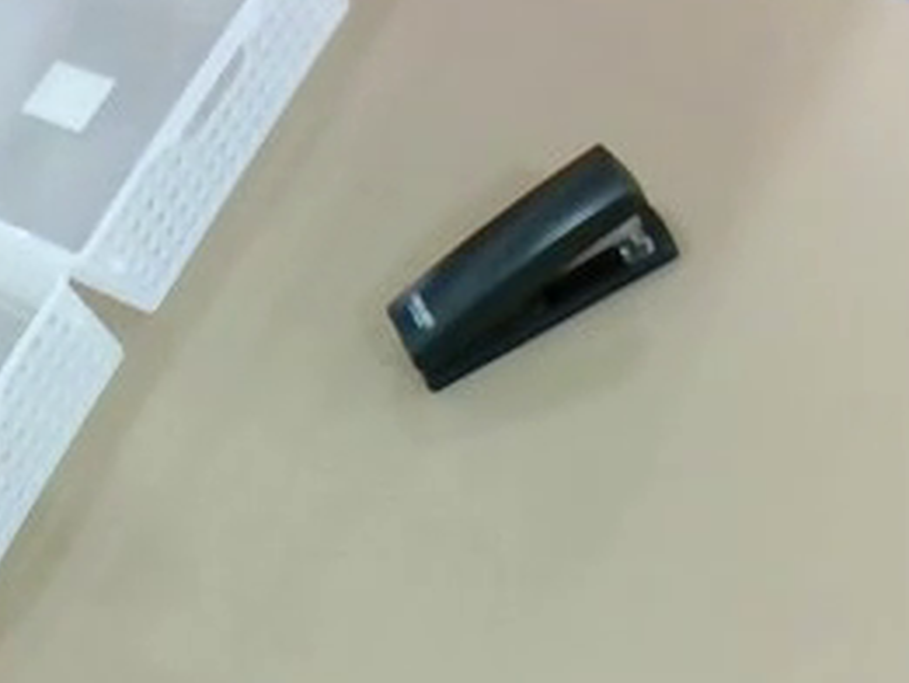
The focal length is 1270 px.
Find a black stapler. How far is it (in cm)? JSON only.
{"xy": [583, 238], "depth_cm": 47.5}
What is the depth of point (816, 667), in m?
0.430
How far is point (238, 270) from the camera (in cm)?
58.7
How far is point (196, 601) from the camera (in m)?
0.538
